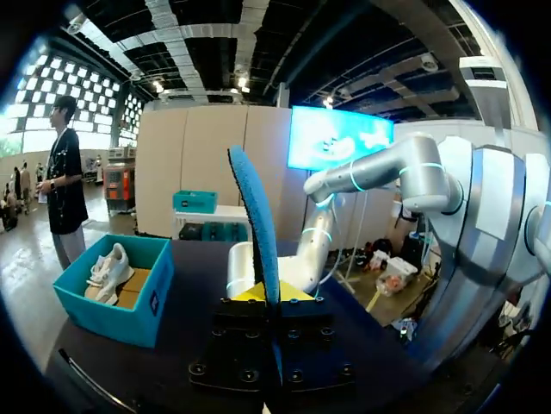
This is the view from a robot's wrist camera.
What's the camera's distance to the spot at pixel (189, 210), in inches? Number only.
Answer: 59.8
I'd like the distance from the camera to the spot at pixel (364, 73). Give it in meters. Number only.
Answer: 4.129
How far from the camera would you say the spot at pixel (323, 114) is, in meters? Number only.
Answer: 1.507
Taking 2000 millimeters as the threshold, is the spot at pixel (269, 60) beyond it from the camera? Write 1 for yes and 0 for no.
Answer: 1
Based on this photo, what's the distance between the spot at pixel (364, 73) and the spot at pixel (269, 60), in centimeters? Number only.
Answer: 319.1
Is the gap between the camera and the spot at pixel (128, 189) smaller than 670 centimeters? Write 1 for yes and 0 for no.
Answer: 1
